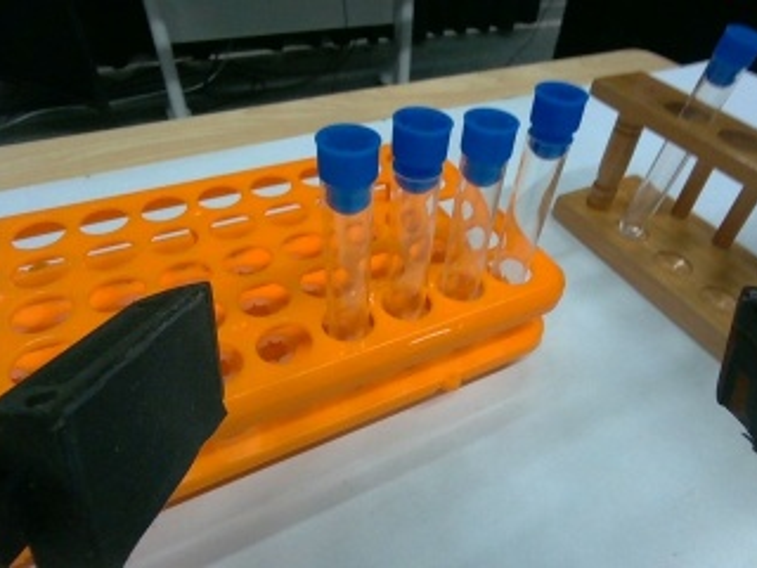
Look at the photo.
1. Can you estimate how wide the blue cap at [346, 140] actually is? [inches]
0.6 in
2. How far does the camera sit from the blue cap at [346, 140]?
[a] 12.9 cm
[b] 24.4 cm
[a] 12.9 cm
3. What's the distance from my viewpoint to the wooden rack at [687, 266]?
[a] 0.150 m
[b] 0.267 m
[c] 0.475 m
[b] 0.267 m
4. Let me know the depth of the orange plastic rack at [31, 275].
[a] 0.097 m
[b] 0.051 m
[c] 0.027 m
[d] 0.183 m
[d] 0.183 m
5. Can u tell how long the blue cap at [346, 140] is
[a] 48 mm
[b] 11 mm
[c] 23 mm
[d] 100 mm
[c] 23 mm
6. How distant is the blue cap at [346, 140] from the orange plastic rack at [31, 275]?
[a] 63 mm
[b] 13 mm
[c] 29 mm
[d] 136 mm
[d] 136 mm
